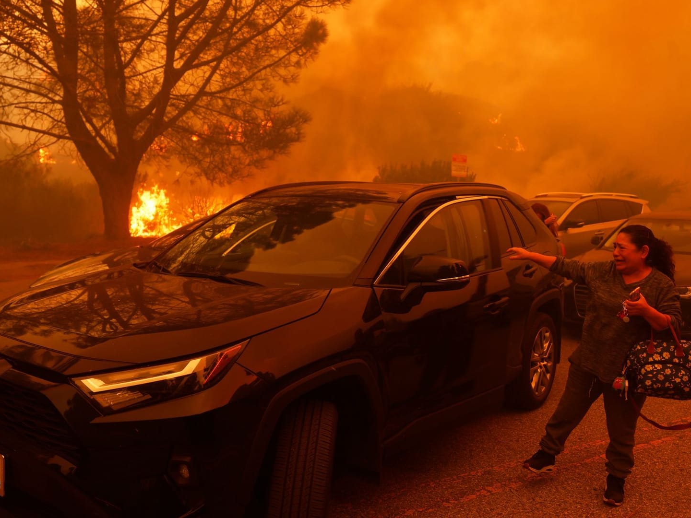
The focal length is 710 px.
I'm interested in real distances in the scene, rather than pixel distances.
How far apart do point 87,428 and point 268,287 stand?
42.9 inches

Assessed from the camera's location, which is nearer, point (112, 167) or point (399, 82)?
point (112, 167)

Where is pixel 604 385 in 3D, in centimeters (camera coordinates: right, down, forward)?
(134, 65, 365)

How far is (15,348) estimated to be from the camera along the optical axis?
105 inches

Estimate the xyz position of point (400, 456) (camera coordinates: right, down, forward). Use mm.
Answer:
(318, 1140, 4096)

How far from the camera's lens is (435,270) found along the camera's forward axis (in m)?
3.28

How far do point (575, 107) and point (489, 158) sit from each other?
7.60 m

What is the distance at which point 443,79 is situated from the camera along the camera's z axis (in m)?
61.3

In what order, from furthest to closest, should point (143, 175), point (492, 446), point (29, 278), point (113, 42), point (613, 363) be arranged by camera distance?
point (143, 175), point (113, 42), point (29, 278), point (492, 446), point (613, 363)

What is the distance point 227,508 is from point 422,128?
178ft

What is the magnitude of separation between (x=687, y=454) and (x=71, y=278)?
370cm

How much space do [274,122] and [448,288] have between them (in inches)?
642

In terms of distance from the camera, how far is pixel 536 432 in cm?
453

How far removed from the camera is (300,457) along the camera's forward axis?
2719mm

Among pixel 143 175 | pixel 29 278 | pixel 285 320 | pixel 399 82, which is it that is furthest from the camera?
pixel 399 82

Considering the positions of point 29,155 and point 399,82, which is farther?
point 399,82

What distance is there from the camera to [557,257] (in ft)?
13.1

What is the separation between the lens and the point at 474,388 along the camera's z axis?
12.9 feet

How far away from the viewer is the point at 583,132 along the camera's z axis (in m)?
50.7

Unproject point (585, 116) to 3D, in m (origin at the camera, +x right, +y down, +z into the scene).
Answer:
(17.54, -10.39, 51.53)

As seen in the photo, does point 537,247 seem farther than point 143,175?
No

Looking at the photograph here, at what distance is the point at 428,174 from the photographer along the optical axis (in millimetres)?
36639

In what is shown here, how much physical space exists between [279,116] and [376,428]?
1693 cm
